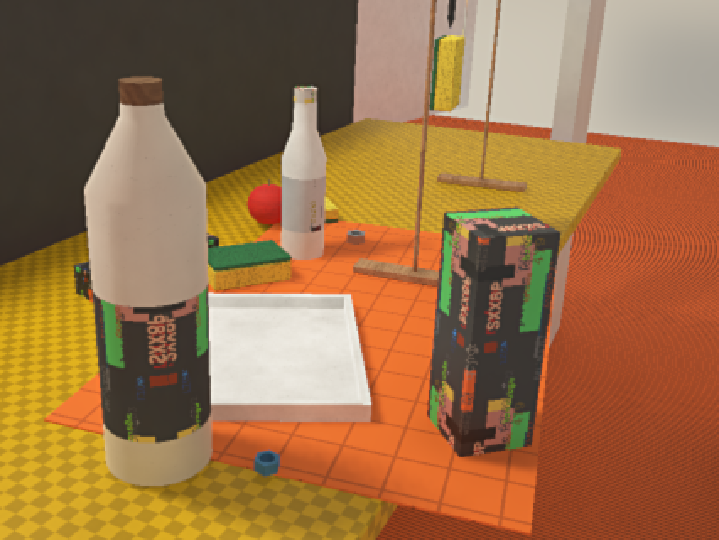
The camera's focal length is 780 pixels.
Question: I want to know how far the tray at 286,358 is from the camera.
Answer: ~80.5 cm

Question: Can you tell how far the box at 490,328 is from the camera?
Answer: ~62.9 cm

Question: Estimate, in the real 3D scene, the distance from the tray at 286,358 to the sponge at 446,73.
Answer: ~47.8 cm

